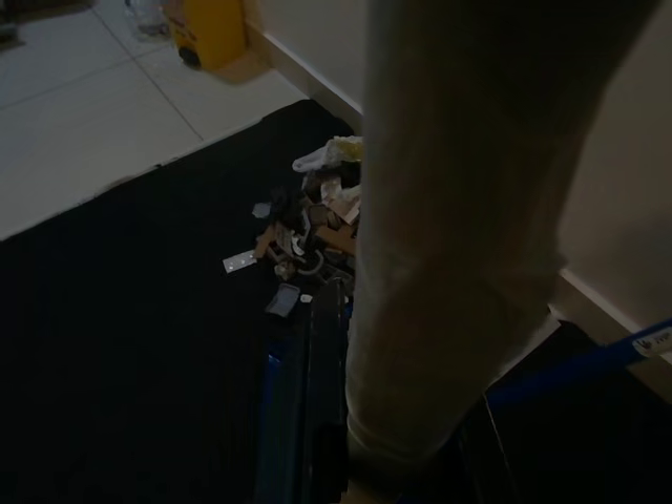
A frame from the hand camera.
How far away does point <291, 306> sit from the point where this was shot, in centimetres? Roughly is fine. 84 centimetres
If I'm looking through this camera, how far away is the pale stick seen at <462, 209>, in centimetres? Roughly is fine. 5 centimetres
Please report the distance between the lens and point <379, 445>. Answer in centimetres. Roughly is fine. 7 centimetres
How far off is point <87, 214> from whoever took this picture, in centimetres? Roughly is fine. 97 centimetres
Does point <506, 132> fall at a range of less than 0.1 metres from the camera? Yep
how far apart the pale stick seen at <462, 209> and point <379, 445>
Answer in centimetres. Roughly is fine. 4 centimetres
